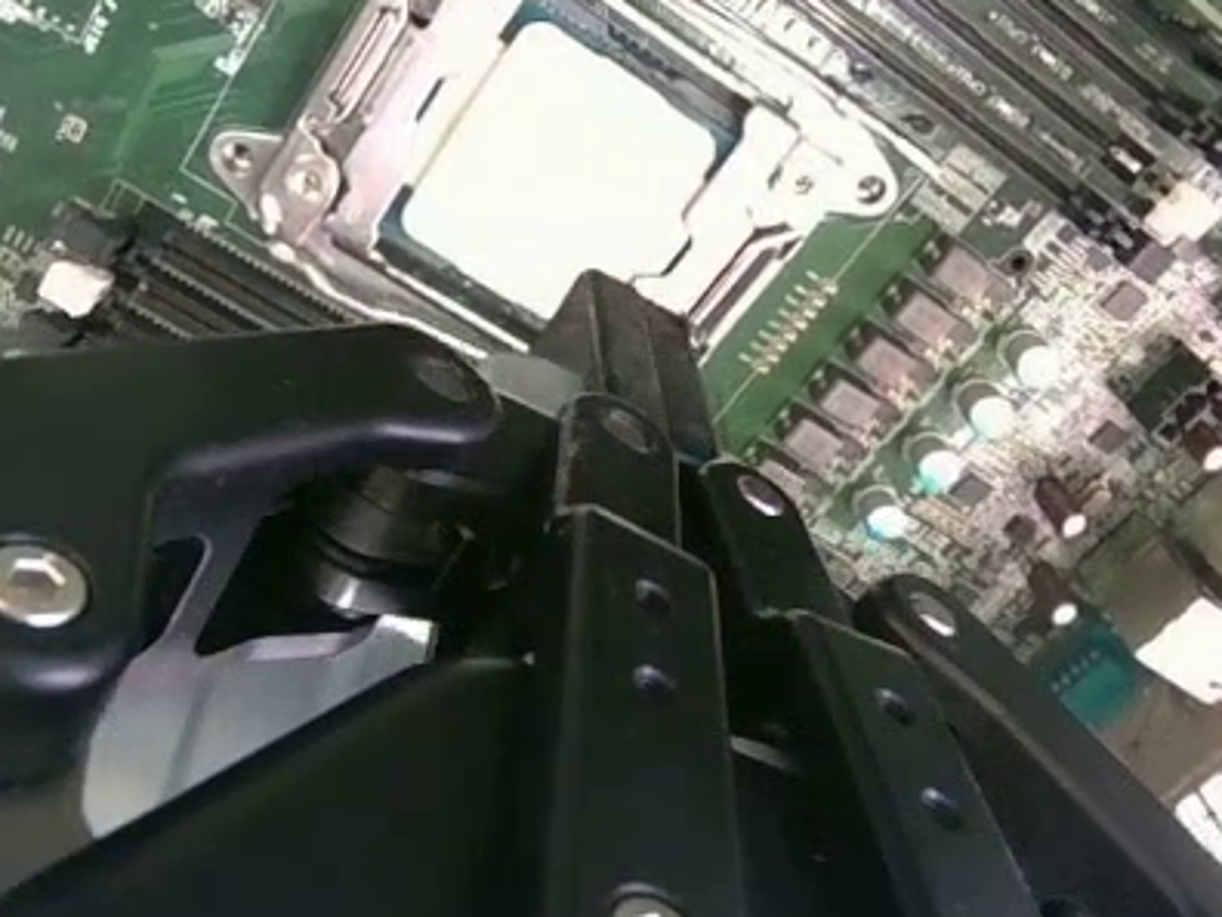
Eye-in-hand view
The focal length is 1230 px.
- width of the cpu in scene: 4.5 cm.
